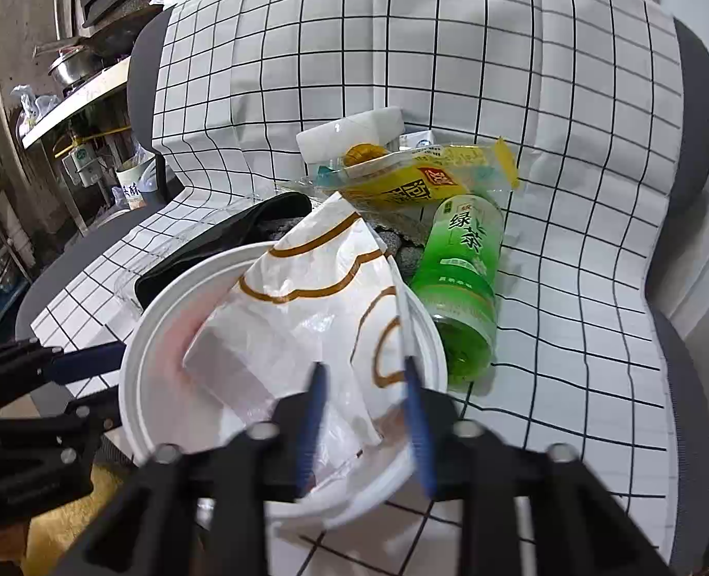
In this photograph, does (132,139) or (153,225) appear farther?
(132,139)

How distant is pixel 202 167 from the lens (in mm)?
419

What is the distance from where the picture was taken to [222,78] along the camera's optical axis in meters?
0.31

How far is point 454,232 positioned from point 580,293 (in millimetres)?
166

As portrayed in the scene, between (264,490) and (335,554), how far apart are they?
0.376ft

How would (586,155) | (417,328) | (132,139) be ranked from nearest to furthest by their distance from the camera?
(417,328), (586,155), (132,139)

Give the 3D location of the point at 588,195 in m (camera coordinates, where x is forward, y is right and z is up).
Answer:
(0.254, 0.241, 0.097)

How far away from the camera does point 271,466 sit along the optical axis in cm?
6.7

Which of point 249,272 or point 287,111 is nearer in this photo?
point 249,272

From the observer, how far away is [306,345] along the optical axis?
14.1cm

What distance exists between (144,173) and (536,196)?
1070 mm

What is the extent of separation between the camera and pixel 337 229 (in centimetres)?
16.2

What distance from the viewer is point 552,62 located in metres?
0.20

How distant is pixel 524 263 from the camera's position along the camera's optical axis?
0.30 m

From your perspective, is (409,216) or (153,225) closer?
(409,216)

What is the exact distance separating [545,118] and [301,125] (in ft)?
0.85

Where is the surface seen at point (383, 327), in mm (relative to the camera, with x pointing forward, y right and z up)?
(134, 12, -17)

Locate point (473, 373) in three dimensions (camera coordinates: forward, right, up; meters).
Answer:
(0.181, 0.073, -0.052)

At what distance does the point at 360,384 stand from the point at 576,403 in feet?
0.56

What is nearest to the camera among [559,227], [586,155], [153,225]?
[586,155]

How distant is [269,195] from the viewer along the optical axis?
15.94 inches

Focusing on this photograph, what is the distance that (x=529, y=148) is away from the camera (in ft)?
0.85
